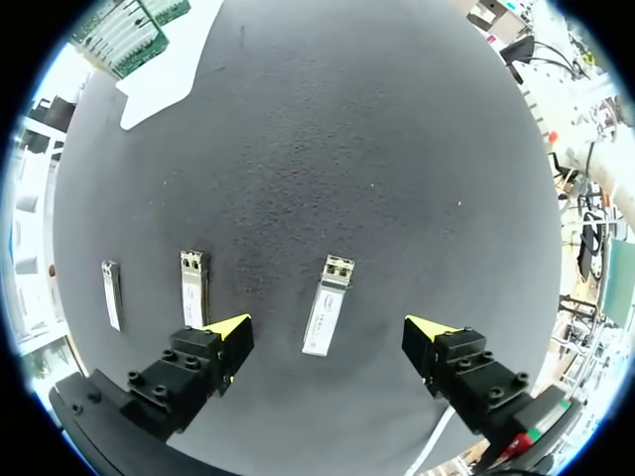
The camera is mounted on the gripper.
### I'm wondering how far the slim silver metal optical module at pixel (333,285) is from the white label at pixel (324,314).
1.7 centimetres

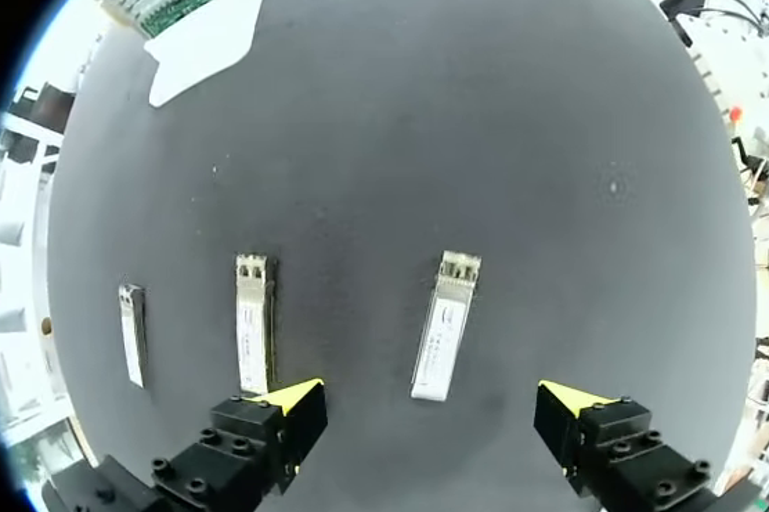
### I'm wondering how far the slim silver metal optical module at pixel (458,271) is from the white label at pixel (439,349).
3.0 centimetres

